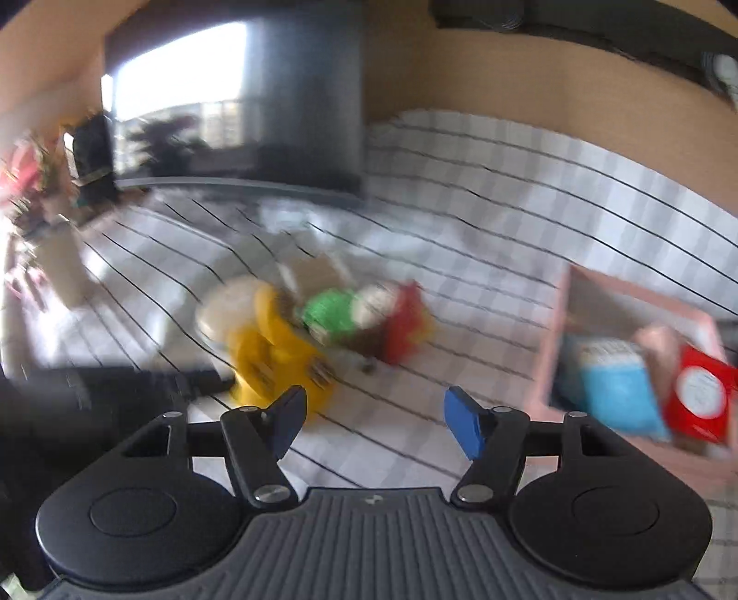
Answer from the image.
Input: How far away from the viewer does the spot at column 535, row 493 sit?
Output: 5.2 cm
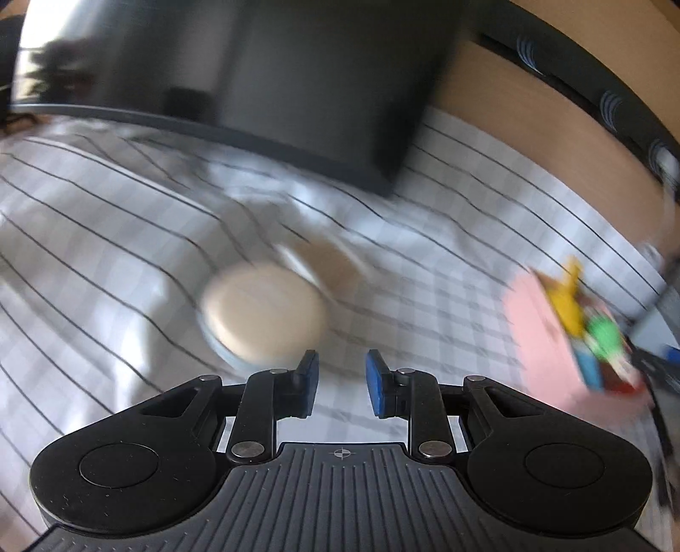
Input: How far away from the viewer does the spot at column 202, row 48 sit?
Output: 25.5 cm
